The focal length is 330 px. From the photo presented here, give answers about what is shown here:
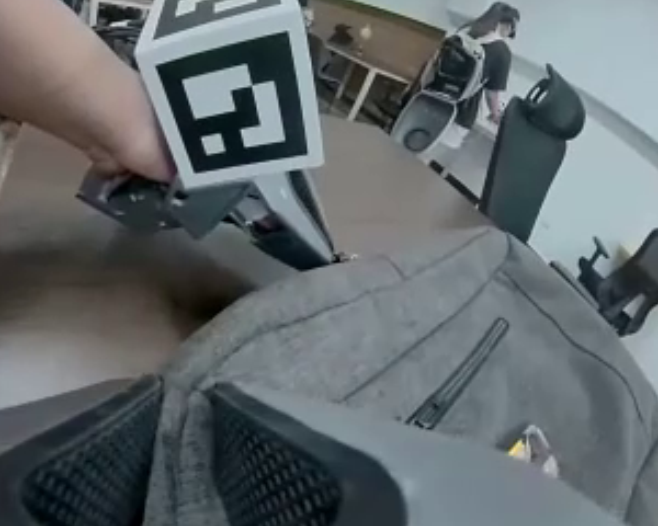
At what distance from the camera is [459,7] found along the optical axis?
2970mm

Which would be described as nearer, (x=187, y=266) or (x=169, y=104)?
(x=169, y=104)

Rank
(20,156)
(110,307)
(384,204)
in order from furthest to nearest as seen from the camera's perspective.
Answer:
1. (384,204)
2. (20,156)
3. (110,307)

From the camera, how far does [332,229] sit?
387mm

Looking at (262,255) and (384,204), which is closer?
(262,255)

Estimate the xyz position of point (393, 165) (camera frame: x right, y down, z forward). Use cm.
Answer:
(13.2, -18.6, 66.9)

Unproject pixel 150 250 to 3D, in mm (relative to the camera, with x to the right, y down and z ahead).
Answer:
(-135, -7, 231)

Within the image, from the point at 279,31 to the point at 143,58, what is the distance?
54 mm

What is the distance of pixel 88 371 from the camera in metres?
0.150

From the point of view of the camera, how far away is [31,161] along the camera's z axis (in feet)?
0.721

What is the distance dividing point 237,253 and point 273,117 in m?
0.171

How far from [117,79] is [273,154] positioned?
9.1 cm

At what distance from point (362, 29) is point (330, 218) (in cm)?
457.9

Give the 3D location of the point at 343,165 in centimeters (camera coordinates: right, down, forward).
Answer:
(2.8, -15.7, 54.7)

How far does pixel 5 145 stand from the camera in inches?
40.31

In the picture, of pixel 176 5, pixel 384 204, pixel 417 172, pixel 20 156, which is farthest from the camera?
pixel 417 172

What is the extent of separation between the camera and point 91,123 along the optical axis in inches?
5.00

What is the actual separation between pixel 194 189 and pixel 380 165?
0.527 m

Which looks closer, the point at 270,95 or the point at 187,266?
the point at 270,95

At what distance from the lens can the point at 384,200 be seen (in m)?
0.514

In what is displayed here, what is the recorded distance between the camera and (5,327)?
0.131m

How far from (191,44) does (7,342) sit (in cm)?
19.0

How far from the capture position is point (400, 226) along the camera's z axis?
46.9cm
